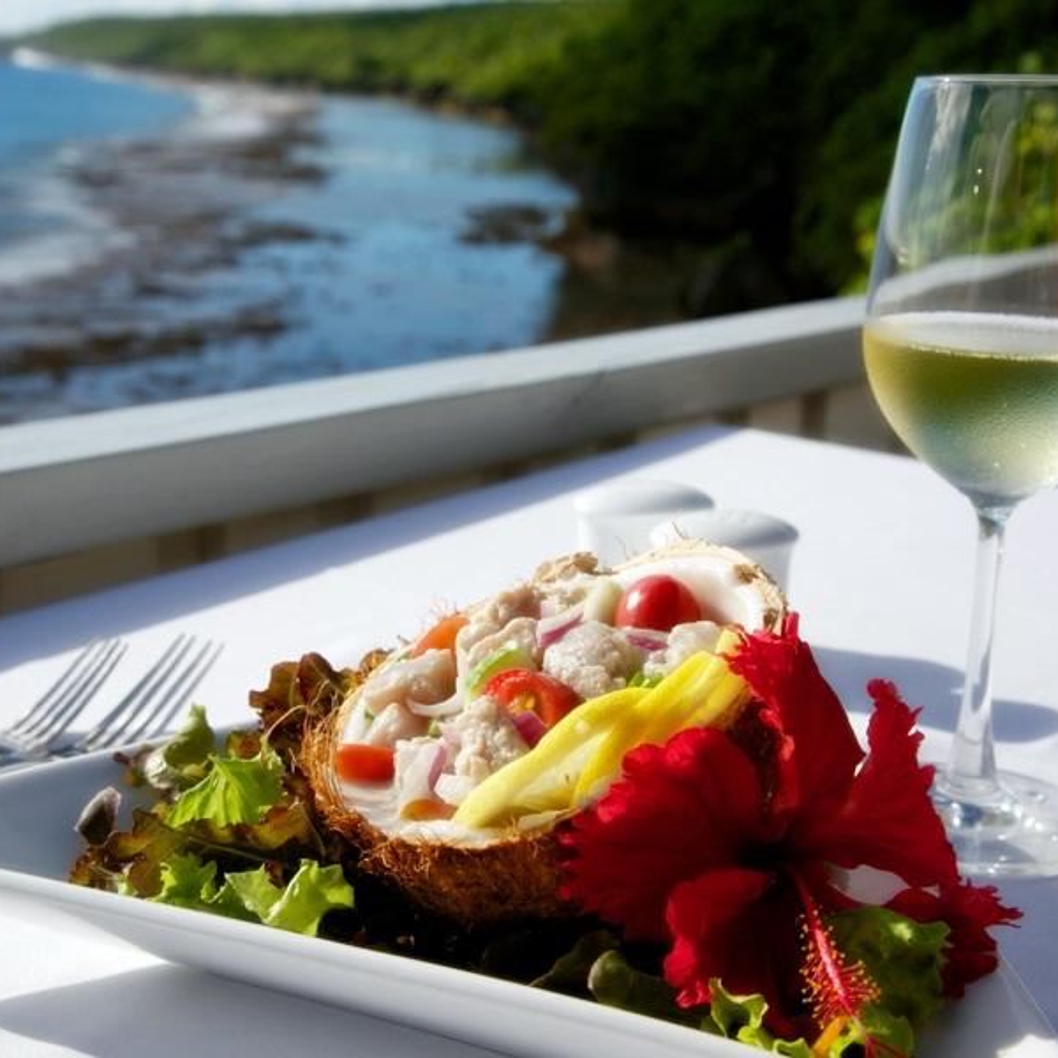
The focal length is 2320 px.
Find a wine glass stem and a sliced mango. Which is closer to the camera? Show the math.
Wine glass stem: at (976, 674), depth ≈ 64.3 cm
Sliced mango: at (607, 739), depth ≈ 54.2 cm
Depths: 54.2 < 64.3
Closer: sliced mango
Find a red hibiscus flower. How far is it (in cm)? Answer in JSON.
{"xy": [776, 841], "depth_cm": 53.4}
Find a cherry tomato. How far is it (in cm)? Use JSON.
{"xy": [533, 693], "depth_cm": 57.4}
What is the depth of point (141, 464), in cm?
92.1
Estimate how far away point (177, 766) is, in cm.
61.0
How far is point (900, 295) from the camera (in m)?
0.653
